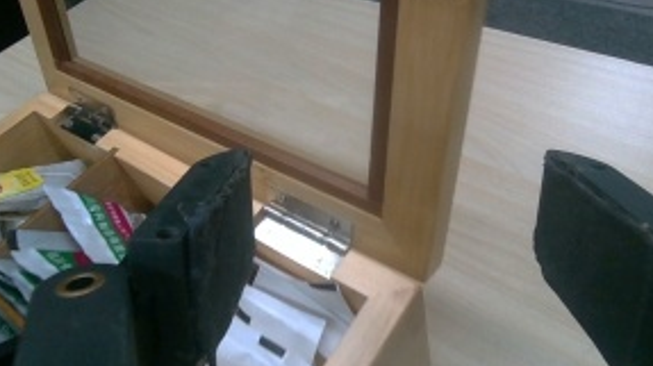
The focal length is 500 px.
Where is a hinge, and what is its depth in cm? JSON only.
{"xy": [308, 233], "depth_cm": 17.5}
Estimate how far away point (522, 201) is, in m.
0.257
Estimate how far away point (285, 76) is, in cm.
16.7
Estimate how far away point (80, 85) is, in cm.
23.7
